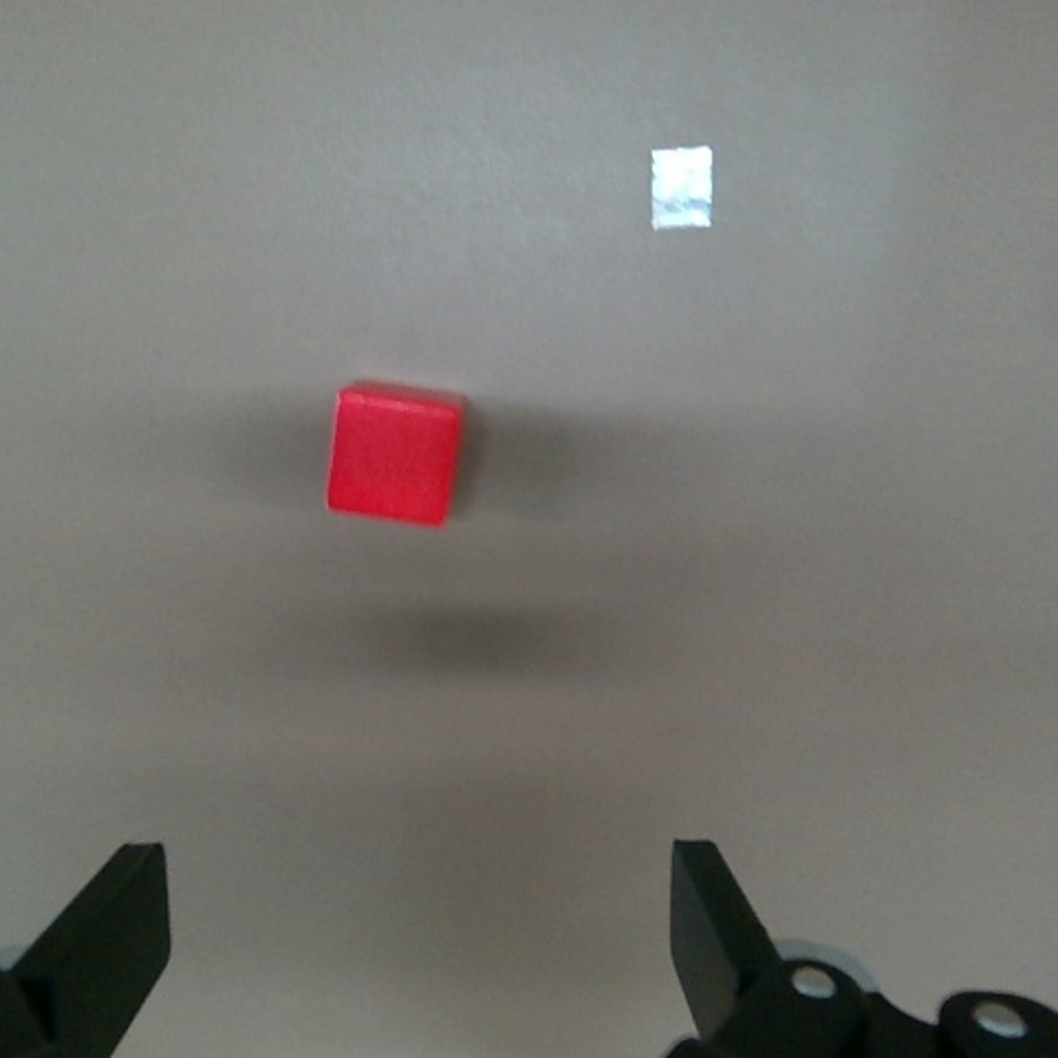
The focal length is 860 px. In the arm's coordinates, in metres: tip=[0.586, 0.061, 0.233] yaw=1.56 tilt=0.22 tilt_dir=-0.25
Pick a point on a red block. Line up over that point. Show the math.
Red block: at (395, 441)
Where the gripper would land: (476, 527)
Offset right in the picture ≈ -0.030 m
Offset up in the picture ≈ 0.047 m
Picture right, in the arm's axes = (cos(yaw), sin(yaw)) = (cos(1.56), sin(1.56)) = (0.011, 1.000)
Picture up, in the arm's axes = (-sin(yaw), cos(yaw)) = (-1.000, 0.011)
Move = offset right × picture right + offset up × picture up = -0.030 × (0.011, 1.000) + 0.047 × (-1.000, 0.011) = (-0.047, -0.029) m
New position = tip + move = (0.586, 0.061) + (-0.047, -0.029) = (0.539, 0.032) m
Distance to move = √((-0.047)² + (-0.029)²) = 0.055 m
Already lined up (within 0.02 m)? 0.055 ≥ 0.02, so no
